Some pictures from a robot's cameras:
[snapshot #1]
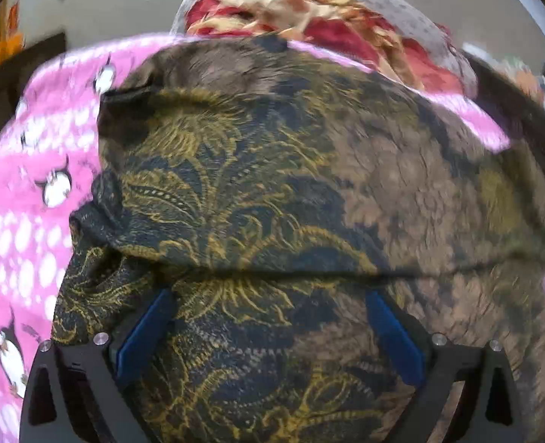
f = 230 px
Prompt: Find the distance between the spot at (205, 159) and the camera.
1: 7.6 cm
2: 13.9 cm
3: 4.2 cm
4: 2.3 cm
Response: 2: 13.9 cm

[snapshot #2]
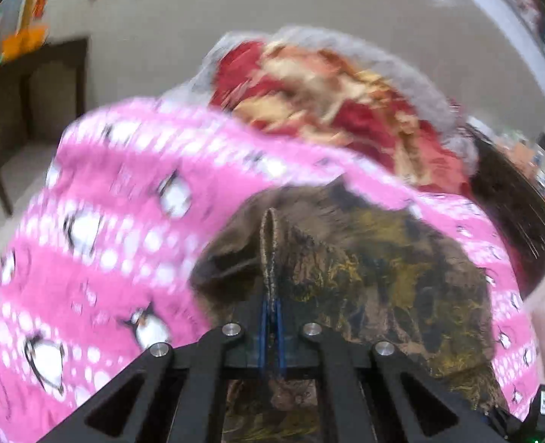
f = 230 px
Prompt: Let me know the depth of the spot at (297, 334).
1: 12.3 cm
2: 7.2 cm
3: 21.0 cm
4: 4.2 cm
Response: 2: 7.2 cm

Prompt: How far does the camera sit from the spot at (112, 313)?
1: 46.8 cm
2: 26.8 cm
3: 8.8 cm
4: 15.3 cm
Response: 4: 15.3 cm

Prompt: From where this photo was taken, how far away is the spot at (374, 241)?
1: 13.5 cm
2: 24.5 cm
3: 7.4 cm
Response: 2: 24.5 cm

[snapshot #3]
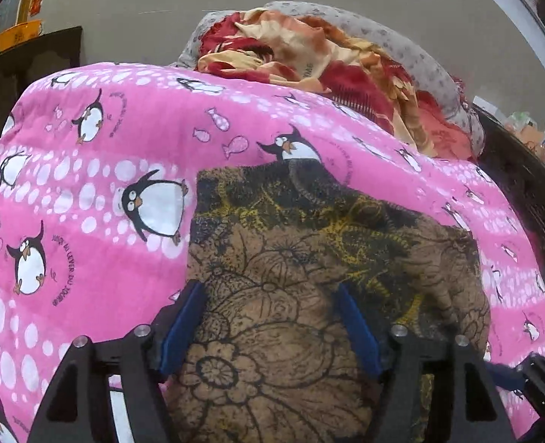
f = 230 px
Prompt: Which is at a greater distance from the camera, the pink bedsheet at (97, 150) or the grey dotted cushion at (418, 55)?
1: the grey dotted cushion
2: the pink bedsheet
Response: 1: the grey dotted cushion

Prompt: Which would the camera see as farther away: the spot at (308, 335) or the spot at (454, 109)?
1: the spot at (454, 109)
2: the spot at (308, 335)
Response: 1: the spot at (454, 109)

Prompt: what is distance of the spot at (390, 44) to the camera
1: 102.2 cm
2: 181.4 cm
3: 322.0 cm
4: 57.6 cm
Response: 4: 57.6 cm

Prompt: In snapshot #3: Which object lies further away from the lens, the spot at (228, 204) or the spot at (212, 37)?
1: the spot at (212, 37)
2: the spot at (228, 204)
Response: 1: the spot at (212, 37)

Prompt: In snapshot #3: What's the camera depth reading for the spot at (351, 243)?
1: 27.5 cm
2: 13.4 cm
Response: 2: 13.4 cm

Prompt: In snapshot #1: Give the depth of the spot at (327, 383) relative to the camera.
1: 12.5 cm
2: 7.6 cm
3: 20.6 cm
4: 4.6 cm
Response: 2: 7.6 cm

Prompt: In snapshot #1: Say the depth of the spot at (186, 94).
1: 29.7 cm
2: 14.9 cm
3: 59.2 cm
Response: 2: 14.9 cm

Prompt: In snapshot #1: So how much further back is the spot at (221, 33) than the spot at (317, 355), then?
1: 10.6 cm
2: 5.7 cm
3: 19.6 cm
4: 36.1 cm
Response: 3: 19.6 cm

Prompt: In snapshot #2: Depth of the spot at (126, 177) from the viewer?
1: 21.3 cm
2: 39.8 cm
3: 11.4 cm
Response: 1: 21.3 cm

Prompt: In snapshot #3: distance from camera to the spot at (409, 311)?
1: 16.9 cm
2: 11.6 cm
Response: 2: 11.6 cm

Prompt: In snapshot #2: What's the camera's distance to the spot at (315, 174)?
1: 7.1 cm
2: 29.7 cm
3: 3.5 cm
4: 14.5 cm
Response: 2: 29.7 cm

